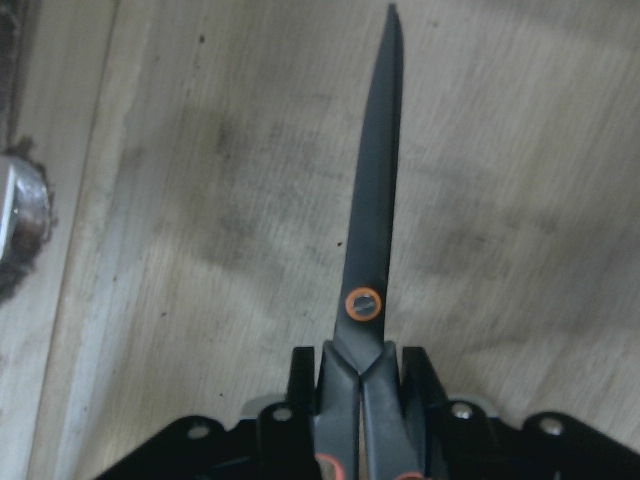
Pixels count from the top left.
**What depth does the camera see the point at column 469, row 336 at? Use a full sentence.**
Looking through the camera, the point at column 469, row 336 is about 16.5cm away.

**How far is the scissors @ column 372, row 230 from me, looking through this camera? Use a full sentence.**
The distance between the lens and the scissors @ column 372, row 230 is 13.3cm.

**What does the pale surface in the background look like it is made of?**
Wood, with some dark smudges

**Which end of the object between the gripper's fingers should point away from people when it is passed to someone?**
The pointed tip

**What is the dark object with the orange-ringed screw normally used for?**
Cutting paper or fabric

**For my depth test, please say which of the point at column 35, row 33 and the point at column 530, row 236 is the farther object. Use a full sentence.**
When the point at column 35, row 33 and the point at column 530, row 236 are compared by camera distance, the farther is the point at column 530, row 236.

